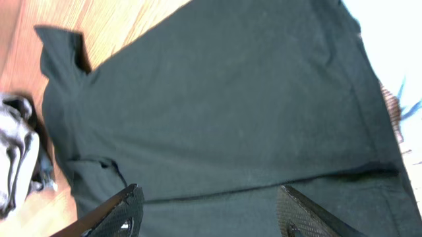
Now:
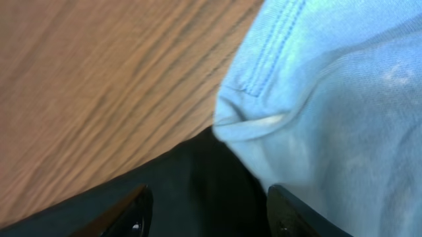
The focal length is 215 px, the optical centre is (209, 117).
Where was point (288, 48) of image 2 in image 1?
out of view
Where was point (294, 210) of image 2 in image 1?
on the gripper
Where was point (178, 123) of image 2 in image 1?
out of view
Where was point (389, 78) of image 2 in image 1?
out of view
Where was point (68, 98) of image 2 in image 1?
out of view
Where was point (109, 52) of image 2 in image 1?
out of view
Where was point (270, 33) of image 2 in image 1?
out of view
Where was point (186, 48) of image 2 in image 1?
out of view
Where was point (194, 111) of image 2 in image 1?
out of view
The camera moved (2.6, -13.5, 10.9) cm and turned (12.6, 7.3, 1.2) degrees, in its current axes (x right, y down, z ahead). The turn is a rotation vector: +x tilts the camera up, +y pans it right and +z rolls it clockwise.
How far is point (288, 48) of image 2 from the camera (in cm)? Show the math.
In image 1: out of view, so can't triangulate
Estimated depth ≈ 10.4 cm
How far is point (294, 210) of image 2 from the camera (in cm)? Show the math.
In image 1: it moves with the camera, so can't triangulate
Estimated depth ≈ 6.7 cm
